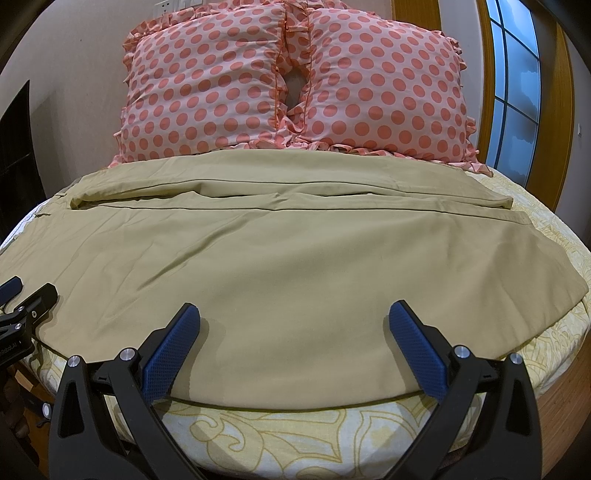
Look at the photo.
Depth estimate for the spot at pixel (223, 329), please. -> Somewhere near 104 millimetres.
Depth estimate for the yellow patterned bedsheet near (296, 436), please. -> Somewhere near 65 millimetres.
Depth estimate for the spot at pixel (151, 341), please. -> Somewhere near 70 millimetres.
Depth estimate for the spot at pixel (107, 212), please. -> Somewhere near 213 millimetres.
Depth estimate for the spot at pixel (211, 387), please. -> Somewhere near 80 millimetres.
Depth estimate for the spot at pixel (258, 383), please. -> Somewhere near 84 millimetres.
